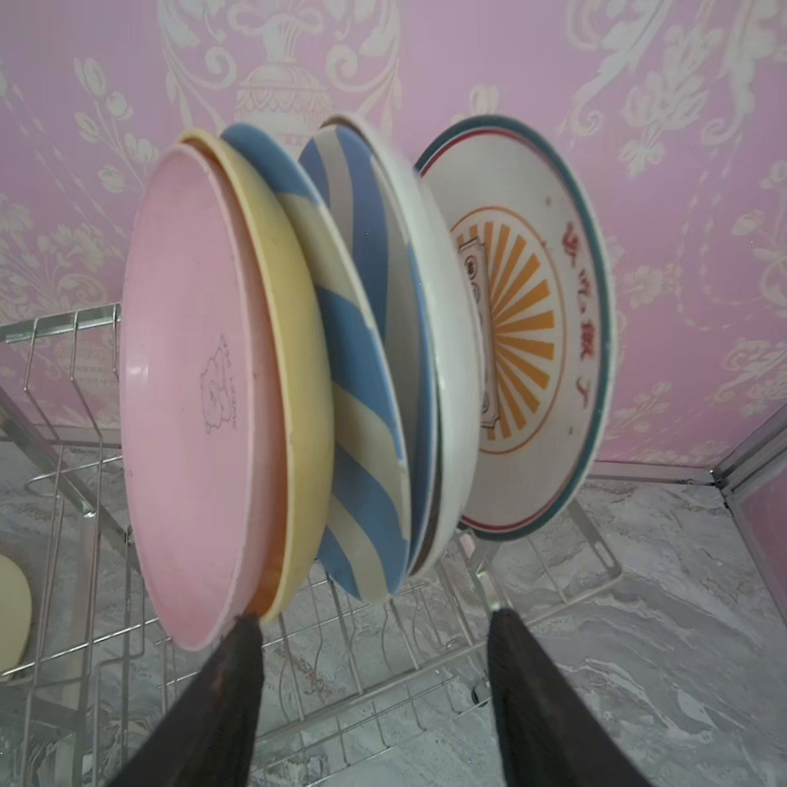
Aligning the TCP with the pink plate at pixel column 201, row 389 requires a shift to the left.
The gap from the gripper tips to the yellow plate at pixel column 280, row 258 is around 95 mm.
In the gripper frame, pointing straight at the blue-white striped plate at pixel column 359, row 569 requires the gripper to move down.
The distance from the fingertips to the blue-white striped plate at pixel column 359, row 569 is 88 mm.
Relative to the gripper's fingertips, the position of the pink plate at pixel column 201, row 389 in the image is higher.
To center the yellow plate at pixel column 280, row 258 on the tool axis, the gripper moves 25 mm to the left and 60 mm up.
